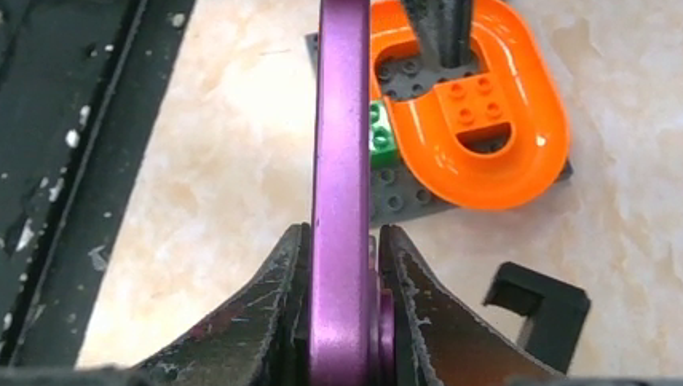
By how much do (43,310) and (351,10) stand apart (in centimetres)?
33.7

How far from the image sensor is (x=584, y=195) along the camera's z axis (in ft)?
1.281

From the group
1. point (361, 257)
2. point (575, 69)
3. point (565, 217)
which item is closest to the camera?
point (361, 257)

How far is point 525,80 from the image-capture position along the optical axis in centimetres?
38.6

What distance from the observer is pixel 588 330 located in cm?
36.5

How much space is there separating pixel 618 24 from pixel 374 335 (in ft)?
1.308

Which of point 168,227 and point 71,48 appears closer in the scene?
point 168,227

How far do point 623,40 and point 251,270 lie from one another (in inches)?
10.57

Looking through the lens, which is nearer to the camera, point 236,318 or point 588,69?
point 236,318

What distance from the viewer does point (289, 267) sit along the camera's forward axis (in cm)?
11.6

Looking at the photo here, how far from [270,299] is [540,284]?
8.4 centimetres

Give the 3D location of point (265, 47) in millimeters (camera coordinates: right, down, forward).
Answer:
(-47, -92, 431)

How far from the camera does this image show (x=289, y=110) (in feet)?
1.361

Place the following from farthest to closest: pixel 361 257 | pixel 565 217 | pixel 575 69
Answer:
pixel 575 69, pixel 565 217, pixel 361 257

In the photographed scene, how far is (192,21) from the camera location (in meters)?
0.439

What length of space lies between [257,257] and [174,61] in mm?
143

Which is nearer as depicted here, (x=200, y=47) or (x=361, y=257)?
(x=361, y=257)

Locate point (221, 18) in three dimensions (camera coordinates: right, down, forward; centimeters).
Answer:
(-7.7, -11.2, 43.9)

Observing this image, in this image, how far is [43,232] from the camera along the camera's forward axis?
394mm

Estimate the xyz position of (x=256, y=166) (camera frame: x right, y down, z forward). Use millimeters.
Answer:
(-49, -16, 404)

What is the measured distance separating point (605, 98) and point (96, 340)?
1.055 ft

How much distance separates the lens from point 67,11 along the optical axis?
44.0 centimetres

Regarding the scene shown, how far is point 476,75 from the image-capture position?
40.3 cm
